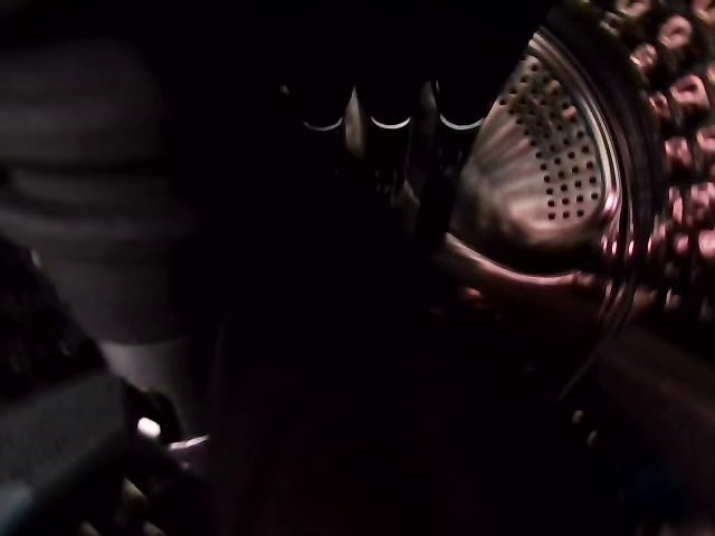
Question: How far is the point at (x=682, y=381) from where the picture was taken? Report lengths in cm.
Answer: About 9.1 cm from the camera.

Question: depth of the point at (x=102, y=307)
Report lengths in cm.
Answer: Somewhere near 7.0 cm.

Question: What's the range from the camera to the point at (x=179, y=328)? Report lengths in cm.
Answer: About 8.0 cm from the camera.

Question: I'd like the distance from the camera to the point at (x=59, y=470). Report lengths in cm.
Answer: Maybe 5.8 cm.

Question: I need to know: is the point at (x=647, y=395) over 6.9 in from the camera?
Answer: No.

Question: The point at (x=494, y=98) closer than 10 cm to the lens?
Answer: Yes.

